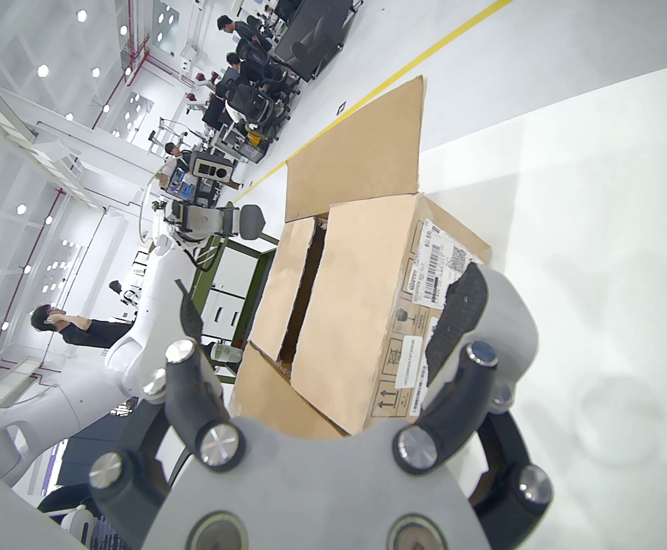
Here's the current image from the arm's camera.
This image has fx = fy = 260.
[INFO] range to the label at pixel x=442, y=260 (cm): 27.1
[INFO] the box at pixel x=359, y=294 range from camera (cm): 26.4
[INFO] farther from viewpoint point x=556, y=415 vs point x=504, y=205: point x=504, y=205
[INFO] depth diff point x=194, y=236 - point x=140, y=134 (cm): -508.0
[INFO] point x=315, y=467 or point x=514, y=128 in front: point x=315, y=467
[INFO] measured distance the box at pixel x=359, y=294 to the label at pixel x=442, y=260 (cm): 9.5
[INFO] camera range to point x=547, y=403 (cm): 24.8
